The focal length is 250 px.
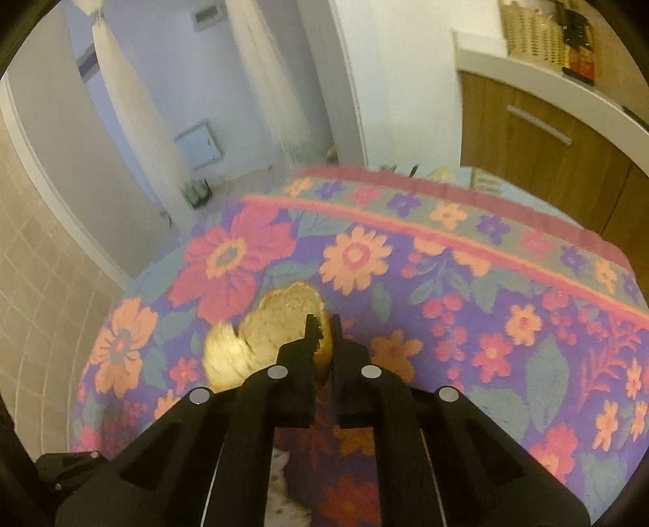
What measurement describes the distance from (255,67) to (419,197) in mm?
668

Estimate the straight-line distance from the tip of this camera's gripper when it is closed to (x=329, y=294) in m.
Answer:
0.04

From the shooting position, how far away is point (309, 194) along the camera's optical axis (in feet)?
0.79

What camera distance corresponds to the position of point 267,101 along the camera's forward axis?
0.62 metres

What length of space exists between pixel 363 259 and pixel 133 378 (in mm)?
218

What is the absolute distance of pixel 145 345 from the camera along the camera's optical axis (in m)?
0.17

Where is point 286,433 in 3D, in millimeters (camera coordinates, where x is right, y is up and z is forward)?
(-20, -91, 110)

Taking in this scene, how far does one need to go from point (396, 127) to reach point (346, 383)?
50.7cm

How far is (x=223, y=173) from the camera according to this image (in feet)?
5.84

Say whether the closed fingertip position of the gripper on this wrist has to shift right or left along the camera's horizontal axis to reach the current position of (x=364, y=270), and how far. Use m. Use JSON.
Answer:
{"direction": "right", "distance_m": 0.026}

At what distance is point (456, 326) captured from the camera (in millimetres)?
123

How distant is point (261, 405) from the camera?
6.0 cm

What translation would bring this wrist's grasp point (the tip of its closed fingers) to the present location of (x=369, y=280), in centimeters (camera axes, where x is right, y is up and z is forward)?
(2.8, 2.5, 3.0)

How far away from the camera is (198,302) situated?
188 mm

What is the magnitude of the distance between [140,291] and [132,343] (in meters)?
0.07

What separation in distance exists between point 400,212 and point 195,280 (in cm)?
18.8

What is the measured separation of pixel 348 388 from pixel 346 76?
0.48 m

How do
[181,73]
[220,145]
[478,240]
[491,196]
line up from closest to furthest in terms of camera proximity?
1. [478,240]
2. [491,196]
3. [181,73]
4. [220,145]

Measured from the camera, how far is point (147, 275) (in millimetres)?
239

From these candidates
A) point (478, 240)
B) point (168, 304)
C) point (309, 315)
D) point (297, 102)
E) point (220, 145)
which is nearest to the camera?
point (309, 315)

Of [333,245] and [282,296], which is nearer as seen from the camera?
[282,296]

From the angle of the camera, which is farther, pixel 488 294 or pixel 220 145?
pixel 220 145

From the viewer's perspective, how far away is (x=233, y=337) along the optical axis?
12.4cm

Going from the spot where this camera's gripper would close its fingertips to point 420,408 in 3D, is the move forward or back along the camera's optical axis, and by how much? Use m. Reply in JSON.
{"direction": "back", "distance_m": 0.065}

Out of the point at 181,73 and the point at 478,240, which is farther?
the point at 181,73

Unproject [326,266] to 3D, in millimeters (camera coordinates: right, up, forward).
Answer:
(2, -3, 176)

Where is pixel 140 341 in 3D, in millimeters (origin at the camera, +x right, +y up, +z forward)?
(-169, -72, 177)
